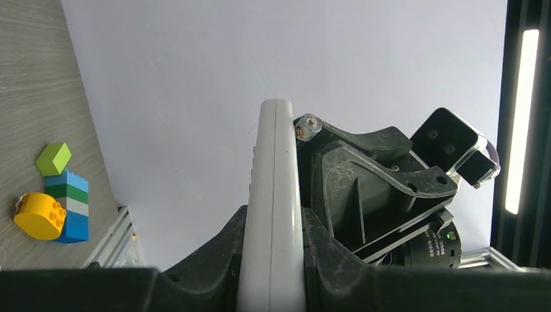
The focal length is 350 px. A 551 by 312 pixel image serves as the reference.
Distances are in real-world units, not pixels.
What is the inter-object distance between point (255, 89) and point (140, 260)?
1.611 feet

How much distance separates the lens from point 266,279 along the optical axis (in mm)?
79

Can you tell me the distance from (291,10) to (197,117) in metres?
0.301

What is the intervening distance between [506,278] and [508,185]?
9.342 ft

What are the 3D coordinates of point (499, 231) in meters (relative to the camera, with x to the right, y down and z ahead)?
(1.688, 0.567, 2.559)

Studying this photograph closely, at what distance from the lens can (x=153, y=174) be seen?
779 mm

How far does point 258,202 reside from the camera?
10.4 cm

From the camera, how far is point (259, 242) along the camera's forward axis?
0.089 meters

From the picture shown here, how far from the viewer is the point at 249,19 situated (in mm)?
725

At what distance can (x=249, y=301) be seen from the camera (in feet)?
0.247

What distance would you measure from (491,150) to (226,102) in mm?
576

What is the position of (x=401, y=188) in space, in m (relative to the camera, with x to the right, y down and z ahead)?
(0.074, 0.019, 0.203)

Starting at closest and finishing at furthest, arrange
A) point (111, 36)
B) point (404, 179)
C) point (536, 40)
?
point (404, 179), point (111, 36), point (536, 40)

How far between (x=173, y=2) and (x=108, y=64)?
0.181 m

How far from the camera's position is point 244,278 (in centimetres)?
8.1

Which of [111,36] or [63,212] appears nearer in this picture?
[63,212]

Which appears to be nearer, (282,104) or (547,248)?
(282,104)

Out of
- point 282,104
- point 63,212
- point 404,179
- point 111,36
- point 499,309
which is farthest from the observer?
point 111,36

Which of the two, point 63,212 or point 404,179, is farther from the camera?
point 63,212

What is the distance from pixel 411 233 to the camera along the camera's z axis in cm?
23.2

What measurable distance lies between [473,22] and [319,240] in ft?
2.888

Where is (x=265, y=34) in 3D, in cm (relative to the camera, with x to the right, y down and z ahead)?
(-2.1, -25.4, 73.7)

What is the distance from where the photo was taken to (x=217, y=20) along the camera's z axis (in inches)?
28.22
